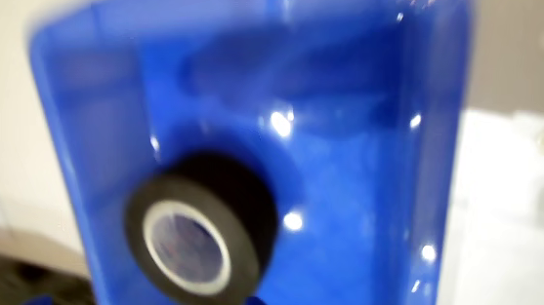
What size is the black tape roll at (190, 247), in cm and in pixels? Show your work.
Physical size ~ 8.1 cm
Edges: (153, 283), (259, 177)
Size in the image = sqrt((259 - 153)**2 + (283 - 177)**2) = 150 px
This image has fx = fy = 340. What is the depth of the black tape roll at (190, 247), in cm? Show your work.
Distance = focal length * physical size / size in the image = 340 * 8.1 / 150 = 18.4 cm
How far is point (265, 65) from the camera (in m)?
0.15
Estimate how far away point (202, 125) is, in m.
0.18
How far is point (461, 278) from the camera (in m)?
0.15
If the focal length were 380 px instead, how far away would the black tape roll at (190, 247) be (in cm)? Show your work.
Distance = focal length * physical size / size in the image = 380 * 8.1 / 150 = 20.5 cm
